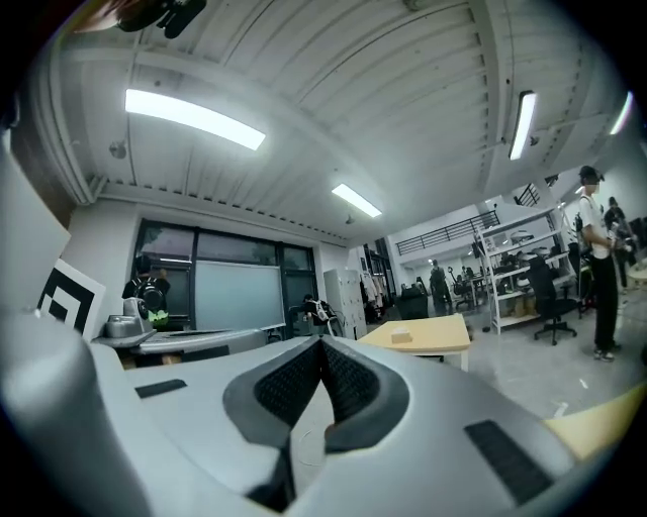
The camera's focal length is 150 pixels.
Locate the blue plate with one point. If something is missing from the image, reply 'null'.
null
Give a pixel on a small tissue box, and its distance along the optical axis in meters. If something is missing from the image, reply 'null'.
401,334, 1.10 m
